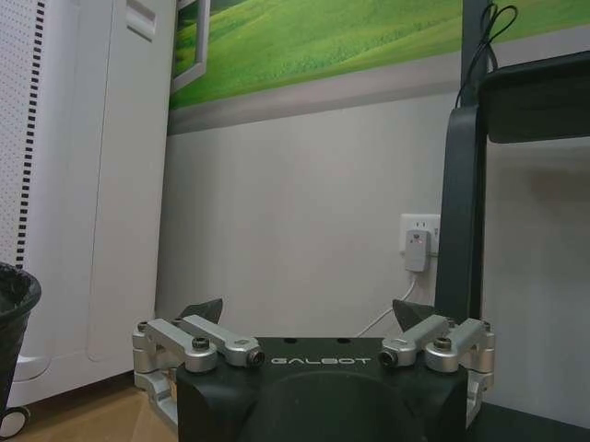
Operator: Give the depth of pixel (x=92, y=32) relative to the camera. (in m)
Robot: ~0.705 m
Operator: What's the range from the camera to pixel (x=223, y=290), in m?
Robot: ~1.030 m
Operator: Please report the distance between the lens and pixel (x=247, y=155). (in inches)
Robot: ~39.9 in
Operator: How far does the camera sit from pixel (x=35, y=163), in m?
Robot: ~0.636 m
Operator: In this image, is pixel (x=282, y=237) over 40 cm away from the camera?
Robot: yes
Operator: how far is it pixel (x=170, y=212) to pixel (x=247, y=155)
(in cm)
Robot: ~34.4 cm
